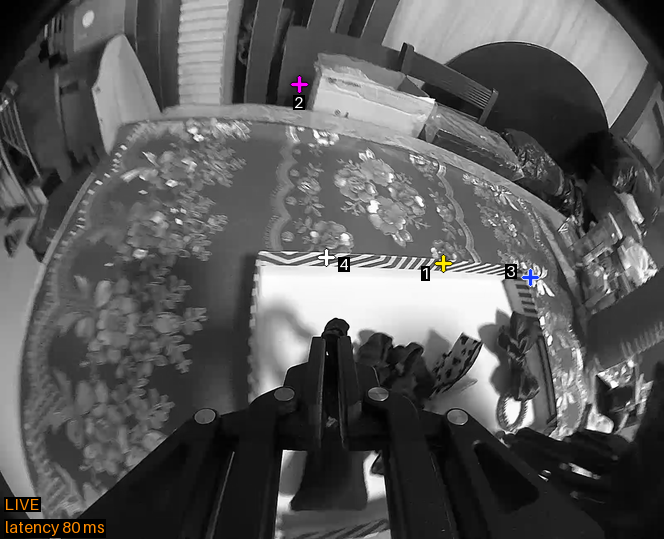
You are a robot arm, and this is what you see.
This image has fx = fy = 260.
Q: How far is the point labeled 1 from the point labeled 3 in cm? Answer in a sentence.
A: Between the point labeled 1 and the point labeled 3, the distance is 24.7 cm.
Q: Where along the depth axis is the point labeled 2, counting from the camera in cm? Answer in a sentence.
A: Looking through the camera, the point labeled 2 is about 65.7 cm away.
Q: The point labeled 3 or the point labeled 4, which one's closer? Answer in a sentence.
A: Looking at the point labeled 4 and the point labeled 3, the camera sits closer to the point labeled 4.
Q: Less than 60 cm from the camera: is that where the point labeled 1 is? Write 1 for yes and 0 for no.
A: 1
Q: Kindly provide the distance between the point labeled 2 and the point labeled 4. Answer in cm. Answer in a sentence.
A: The point labeled 4 lies at a distance from the point labeled 2 of about 77.2 cm.
